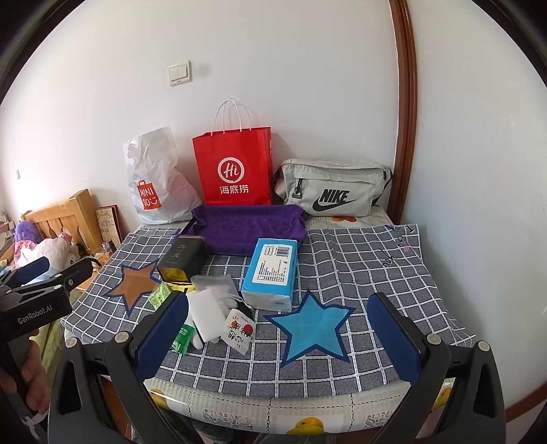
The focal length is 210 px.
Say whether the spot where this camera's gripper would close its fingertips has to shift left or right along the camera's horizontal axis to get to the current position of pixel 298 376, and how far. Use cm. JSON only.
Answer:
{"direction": "right", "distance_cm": 3.0}

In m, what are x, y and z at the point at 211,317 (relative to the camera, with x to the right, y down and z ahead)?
(-0.106, 0.137, 0.307)

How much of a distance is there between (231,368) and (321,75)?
2.716 feet

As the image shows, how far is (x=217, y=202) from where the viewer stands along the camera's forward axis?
69.0cm

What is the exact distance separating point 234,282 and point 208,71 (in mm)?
687

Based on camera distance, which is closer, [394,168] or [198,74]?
[198,74]

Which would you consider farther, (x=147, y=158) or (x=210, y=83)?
(x=210, y=83)

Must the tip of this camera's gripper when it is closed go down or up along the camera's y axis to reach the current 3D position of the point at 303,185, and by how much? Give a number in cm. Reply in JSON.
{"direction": "up", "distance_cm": 18.3}

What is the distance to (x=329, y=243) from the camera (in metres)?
0.545

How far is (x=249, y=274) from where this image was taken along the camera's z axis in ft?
1.293

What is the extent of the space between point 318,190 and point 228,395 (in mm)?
575

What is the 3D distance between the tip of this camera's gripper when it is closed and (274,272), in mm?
267

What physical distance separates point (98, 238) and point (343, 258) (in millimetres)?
1171

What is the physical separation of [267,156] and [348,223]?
0.327m

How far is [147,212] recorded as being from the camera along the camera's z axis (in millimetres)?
629

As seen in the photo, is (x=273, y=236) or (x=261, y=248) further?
(x=273, y=236)

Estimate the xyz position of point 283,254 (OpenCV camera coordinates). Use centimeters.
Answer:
(1.2, 4.5, 43.6)

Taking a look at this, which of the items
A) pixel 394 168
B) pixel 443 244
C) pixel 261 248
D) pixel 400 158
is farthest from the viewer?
pixel 394 168

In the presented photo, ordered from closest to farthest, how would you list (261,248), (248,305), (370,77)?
1. (248,305)
2. (261,248)
3. (370,77)

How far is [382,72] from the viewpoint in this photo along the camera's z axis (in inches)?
20.57

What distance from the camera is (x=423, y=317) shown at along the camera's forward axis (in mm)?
324

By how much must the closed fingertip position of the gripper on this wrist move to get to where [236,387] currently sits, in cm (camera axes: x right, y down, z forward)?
(-6.4, 20.0, 12.5)

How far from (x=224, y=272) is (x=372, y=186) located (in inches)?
20.33

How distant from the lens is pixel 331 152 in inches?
27.67

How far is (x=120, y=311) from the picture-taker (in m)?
0.360

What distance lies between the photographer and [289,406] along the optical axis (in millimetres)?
231

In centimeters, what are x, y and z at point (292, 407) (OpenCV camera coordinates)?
(2.1, 25.8, 22.9)
